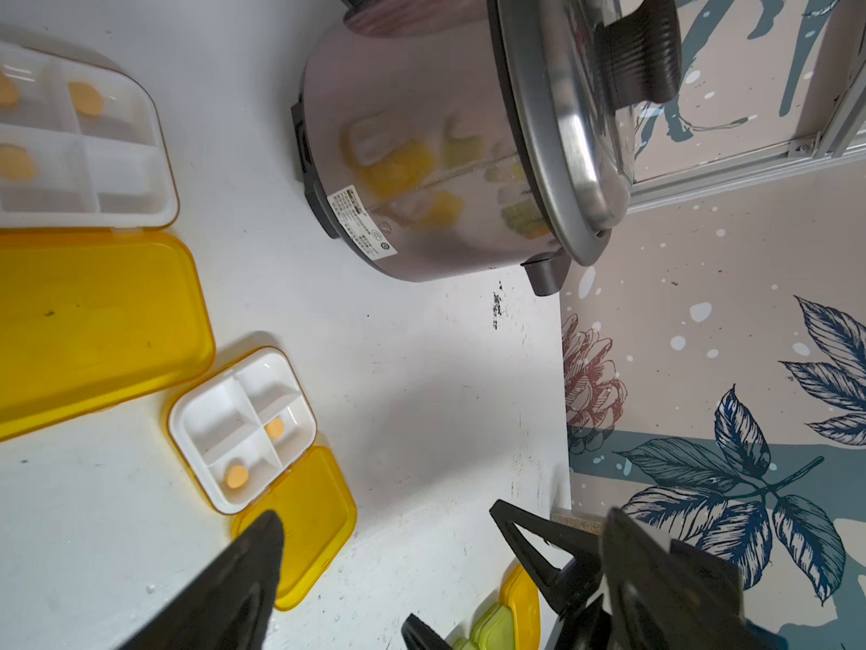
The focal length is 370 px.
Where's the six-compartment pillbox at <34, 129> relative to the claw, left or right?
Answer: The answer is left.
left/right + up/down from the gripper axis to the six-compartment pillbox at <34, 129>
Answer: Move the gripper 0.155 m to the left and 0.085 m up.
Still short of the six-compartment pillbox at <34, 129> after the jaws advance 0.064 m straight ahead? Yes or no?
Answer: yes
